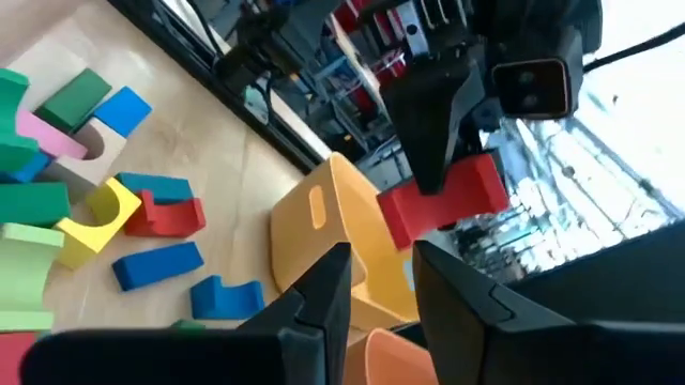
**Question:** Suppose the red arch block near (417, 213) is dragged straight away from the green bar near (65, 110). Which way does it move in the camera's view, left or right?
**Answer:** Right.

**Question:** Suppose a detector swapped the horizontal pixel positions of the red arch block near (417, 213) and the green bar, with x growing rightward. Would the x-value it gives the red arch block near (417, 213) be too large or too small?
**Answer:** Too small.

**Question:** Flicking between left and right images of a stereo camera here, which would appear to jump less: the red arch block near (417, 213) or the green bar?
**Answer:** The green bar.

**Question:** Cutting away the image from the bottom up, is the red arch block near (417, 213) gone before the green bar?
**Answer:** Yes.

